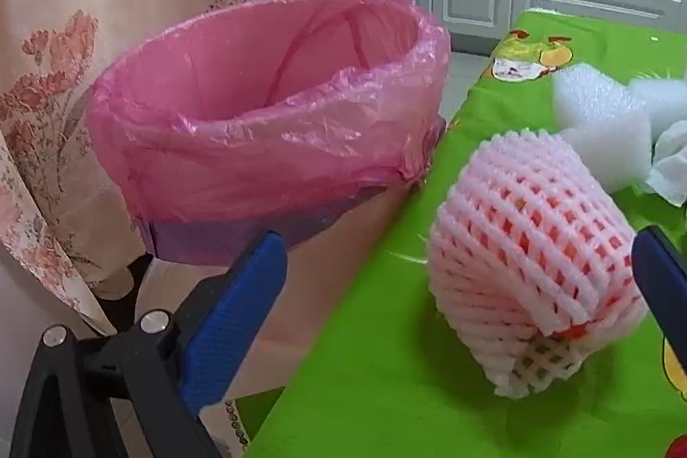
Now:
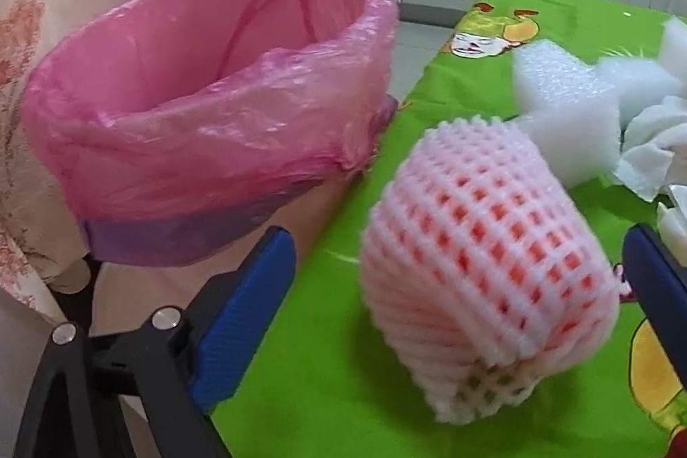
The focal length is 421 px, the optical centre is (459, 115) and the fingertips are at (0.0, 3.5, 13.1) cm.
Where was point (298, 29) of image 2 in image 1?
[348, 54]
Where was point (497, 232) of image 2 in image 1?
[552, 218]
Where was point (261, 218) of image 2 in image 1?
[328, 220]
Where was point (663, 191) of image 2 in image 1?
out of view
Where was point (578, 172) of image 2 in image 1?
[614, 181]
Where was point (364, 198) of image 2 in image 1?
[421, 205]
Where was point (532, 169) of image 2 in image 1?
[577, 171]
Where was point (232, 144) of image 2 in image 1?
[312, 150]
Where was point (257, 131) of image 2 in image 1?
[336, 139]
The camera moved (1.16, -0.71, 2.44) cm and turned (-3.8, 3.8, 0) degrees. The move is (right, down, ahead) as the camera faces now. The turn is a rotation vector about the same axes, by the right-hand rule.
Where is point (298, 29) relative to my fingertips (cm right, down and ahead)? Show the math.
Same point in image 1: (348, 54)
Lens distortion: too large to triangulate
Estimated depth ~ 32.8 cm
Right of the camera ~ -13.5 cm
Down from the camera ~ -7.2 cm
Offset = (right, down, depth) - fingertips = (-13.5, -7.2, 32.8) - (0.0, 3.5, 13.1) = (-13.5, -10.7, 19.7) cm
Is that point where the fingertips would close? no
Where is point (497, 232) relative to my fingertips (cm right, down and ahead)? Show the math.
Same point in image 1: (552, 218)
Lens distortion: small
Without the rotation = (552, 218) rotated by (3.8, -3.8, 0) degrees = (522, 188)
Shift in y = 188 - 232 = -44 px
Pixels from centre = 188 - 115 = 73 px
Depth = (focal length * move down - pixels from centre * move ahead) / shift = (421 * (-0.71) - 73 * 2.44) / (-44) = (-298.91 - 178.12) / (-44) = -477.03 / (-44) = 10.8 cm
Right of the camera = (x - centre x) * depth / focal length = (497 - 459) * 10.8 / 421 = 1.0 cm
Down from the camera = (y - centre y) * depth / focal length = (232 - 115) * 10.8 / 421 = 3.0 cm
Offset = (right, down, depth) - fingertips = (1.0, 3.0, 10.8) - (0.0, 3.5, 13.1) = (1.0, -0.5, -2.3) cm
Is that point where the fingertips would close? yes
